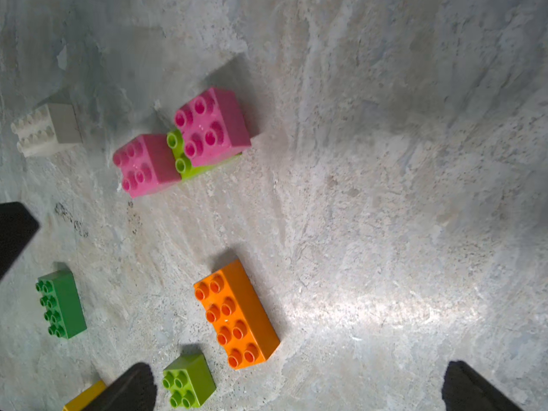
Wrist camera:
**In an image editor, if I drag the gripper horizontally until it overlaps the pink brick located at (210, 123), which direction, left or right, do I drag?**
left

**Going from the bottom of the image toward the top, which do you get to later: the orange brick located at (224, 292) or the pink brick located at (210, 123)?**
the pink brick

